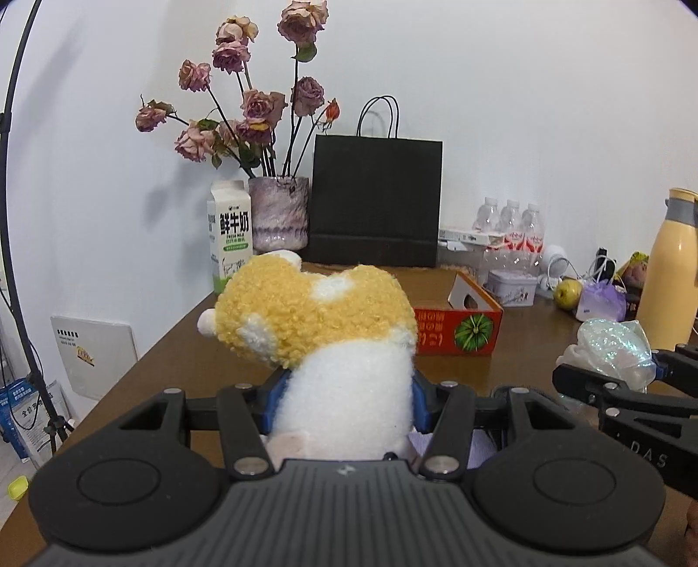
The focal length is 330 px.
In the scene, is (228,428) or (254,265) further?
(254,265)

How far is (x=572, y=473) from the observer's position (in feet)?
0.15

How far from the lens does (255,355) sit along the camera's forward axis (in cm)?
14.1

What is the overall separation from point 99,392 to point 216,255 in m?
0.83

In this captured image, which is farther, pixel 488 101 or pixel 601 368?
pixel 488 101

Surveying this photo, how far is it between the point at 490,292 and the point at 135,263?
35.68 inches

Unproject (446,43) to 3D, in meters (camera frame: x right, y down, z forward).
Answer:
(0.239, -0.595, 0.590)

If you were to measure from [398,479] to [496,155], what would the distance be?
797mm

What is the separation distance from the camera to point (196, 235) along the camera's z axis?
73.7 centimetres

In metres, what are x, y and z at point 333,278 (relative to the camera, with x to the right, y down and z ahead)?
(-0.006, -0.005, 0.147)

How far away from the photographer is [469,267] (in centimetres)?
66.3

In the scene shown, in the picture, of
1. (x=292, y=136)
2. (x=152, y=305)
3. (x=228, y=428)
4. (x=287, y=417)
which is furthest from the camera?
(x=152, y=305)

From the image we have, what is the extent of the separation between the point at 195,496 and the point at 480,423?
0.09 m

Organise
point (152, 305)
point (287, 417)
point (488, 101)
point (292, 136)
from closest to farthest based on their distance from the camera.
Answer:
point (287, 417) < point (292, 136) < point (488, 101) < point (152, 305)

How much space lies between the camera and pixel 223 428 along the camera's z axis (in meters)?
0.07

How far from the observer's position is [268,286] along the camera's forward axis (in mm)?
143

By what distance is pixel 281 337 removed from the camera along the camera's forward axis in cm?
13.1

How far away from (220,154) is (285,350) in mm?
528

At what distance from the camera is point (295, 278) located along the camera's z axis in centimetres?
14.7

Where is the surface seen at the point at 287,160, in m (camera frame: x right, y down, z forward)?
(-0.113, -0.245, 0.573)

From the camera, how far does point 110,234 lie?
730 mm

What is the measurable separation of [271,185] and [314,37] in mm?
288

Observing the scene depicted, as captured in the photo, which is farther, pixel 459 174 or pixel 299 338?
pixel 459 174
